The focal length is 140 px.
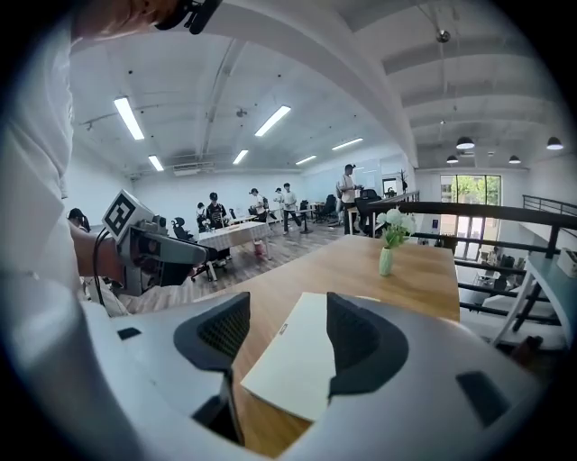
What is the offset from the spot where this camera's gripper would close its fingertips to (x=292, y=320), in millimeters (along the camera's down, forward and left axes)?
(198, 215, -19)

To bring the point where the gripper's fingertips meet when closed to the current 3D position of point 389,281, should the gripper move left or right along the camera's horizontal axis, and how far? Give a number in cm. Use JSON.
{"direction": "right", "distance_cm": 43.2}

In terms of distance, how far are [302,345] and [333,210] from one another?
5.842 metres

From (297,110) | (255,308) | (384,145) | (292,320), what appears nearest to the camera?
(292,320)

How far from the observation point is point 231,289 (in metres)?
0.579

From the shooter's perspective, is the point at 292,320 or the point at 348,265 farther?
the point at 348,265

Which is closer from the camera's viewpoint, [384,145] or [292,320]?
[292,320]

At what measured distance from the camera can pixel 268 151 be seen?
18.257ft

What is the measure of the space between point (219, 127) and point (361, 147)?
5.072 m

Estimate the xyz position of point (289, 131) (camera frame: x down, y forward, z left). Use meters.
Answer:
(-3.349, 4.123, -0.066)

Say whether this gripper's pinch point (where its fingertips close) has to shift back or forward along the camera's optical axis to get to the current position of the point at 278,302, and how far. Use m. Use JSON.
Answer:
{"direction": "forward", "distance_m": 0.380}

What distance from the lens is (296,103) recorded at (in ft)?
8.857

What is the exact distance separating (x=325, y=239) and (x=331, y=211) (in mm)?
2614

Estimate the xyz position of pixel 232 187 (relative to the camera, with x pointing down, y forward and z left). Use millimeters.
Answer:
(-1668, 5321, 2330)

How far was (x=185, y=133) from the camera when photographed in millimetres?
2656

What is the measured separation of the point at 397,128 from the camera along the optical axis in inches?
61.31

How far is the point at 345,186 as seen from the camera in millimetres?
2984

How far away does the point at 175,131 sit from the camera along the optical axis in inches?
94.28

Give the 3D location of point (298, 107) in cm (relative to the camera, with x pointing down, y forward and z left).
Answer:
(-317.6, 289.1, -28.8)

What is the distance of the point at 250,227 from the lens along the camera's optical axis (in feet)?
7.625

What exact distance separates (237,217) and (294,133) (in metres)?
3.956

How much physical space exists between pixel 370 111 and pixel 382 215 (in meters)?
1.725

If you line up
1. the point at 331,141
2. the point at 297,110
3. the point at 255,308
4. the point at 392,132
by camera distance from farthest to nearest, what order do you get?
1. the point at 331,141
2. the point at 297,110
3. the point at 392,132
4. the point at 255,308

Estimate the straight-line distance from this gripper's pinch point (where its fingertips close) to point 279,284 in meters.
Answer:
0.537

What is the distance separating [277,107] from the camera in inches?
109.77

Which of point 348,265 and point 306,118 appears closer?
point 348,265

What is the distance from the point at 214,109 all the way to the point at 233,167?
120.19 inches
